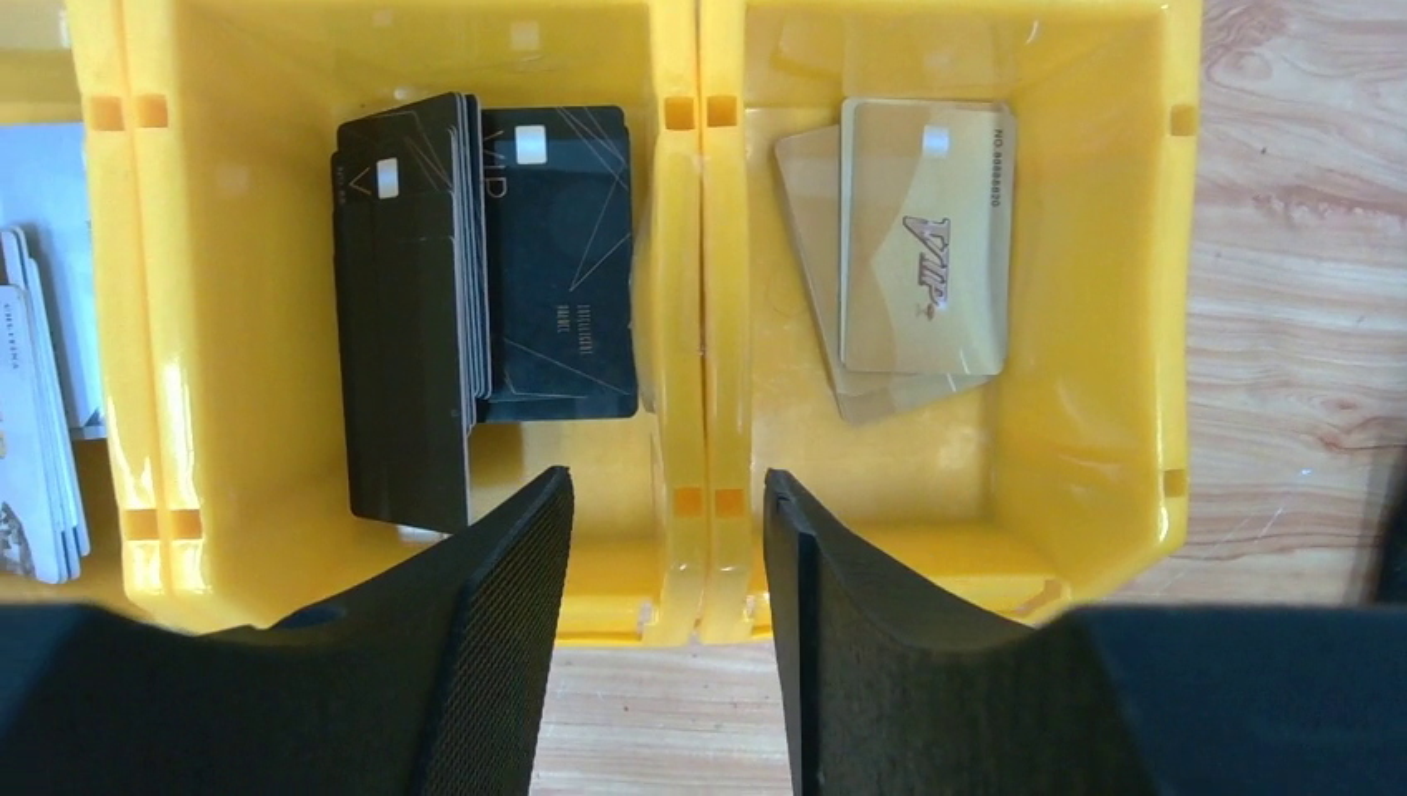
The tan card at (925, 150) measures 57mm across.
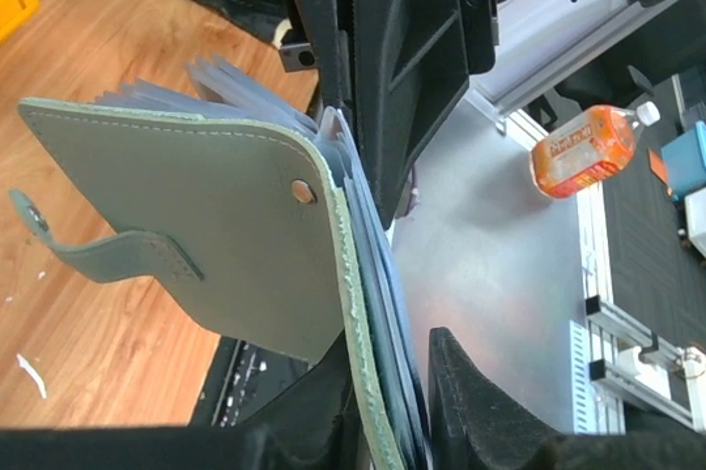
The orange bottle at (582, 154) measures 102mm across.
